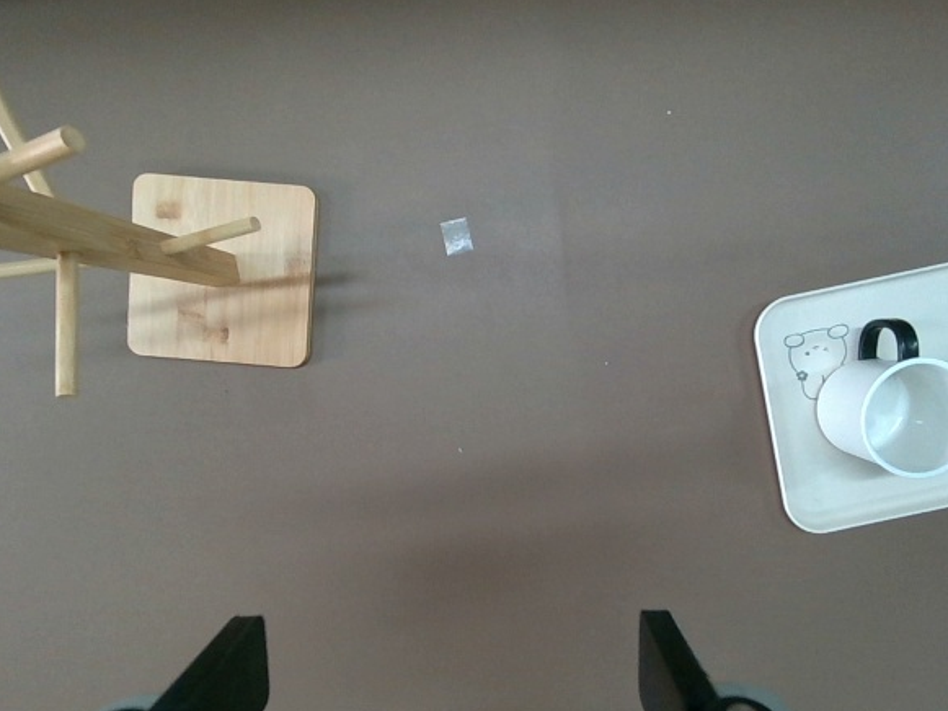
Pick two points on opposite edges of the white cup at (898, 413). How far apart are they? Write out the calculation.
True size: about 9.4 cm
Edges: (865, 458), (939, 360)
Size in the image = sqrt((939 - 865)^2 + (458 - 360)^2) = 123 px
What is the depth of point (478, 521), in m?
0.583
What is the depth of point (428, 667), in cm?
59.3
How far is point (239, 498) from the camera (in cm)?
58.2
